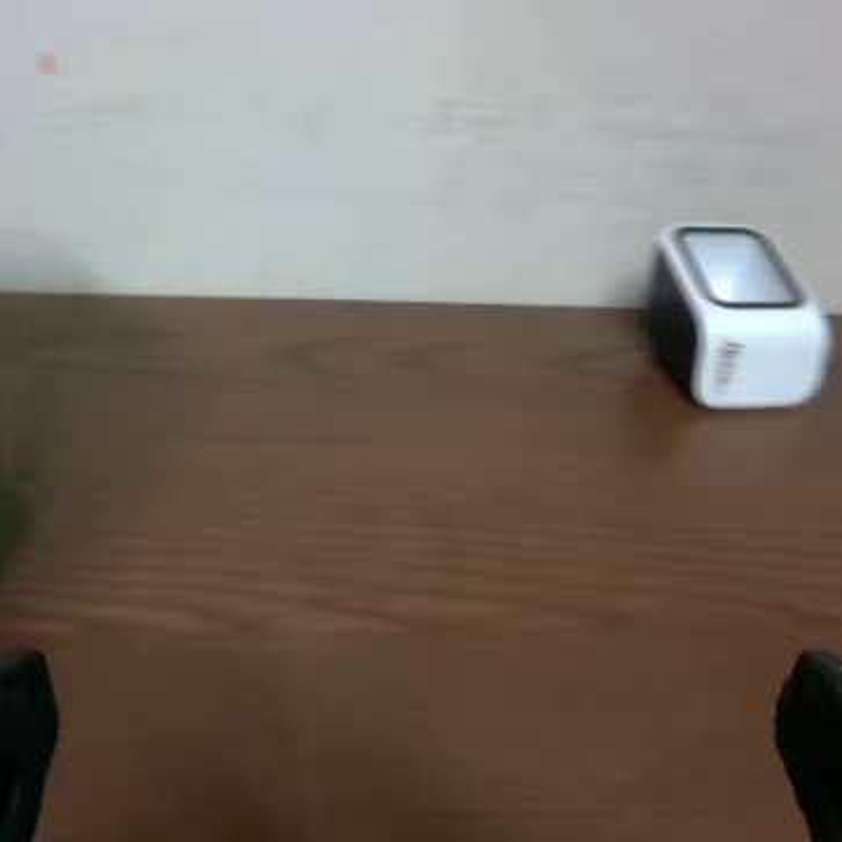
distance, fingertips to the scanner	422 mm
